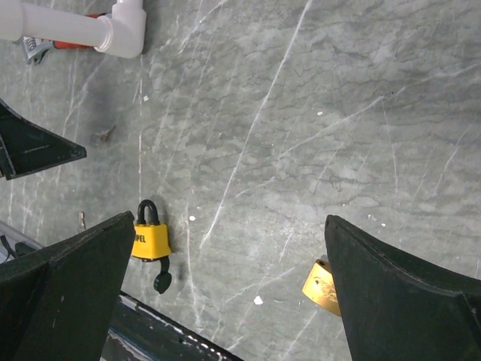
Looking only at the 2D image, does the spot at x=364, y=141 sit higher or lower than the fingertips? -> higher
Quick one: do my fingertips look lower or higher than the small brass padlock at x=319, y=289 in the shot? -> higher
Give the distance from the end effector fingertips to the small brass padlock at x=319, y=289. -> 14.8 cm
